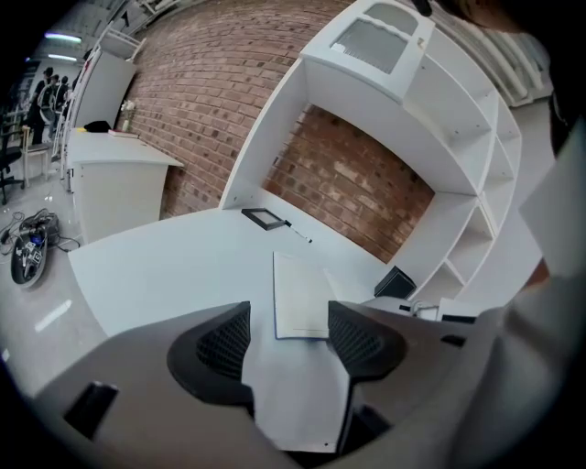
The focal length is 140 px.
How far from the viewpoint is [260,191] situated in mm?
579

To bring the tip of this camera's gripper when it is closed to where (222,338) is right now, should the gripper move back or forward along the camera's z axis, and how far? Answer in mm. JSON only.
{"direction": "back", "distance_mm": 52}

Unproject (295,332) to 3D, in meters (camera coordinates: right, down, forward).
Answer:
(0.004, 0.143, 0.176)

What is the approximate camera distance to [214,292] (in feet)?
0.553

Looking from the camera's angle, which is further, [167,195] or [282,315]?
[167,195]

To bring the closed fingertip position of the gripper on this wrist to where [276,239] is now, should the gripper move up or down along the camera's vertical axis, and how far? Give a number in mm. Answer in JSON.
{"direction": "up", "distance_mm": 39}

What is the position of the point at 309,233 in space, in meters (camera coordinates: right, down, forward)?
(0.071, -0.007, 0.598)

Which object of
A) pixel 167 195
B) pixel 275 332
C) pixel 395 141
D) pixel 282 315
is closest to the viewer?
pixel 275 332

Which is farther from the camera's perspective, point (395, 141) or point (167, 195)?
point (167, 195)

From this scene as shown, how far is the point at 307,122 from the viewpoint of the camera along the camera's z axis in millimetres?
536

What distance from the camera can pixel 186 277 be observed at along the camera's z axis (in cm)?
16.1

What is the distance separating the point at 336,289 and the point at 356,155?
22.62 inches

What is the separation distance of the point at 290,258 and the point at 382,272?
1.707ft

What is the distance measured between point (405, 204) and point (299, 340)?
0.745 metres

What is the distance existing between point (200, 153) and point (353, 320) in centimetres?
97.5

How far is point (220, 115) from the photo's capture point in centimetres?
57.4

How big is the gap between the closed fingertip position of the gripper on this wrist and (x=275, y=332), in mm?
101

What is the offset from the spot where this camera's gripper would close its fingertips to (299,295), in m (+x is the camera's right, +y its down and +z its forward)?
(0.006, 0.064, 0.144)

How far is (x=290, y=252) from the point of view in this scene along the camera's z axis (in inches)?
15.42

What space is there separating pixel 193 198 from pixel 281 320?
89.6 cm

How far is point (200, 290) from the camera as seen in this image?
15.7 cm

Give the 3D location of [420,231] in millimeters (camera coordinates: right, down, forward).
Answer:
(562, -15, 482)

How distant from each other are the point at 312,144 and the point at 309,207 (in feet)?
0.979

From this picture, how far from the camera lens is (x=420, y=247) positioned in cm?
44.6

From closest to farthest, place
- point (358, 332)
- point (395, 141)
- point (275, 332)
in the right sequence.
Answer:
point (358, 332) → point (275, 332) → point (395, 141)

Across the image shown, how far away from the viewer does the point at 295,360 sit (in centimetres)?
14.0

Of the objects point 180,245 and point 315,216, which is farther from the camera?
point 315,216
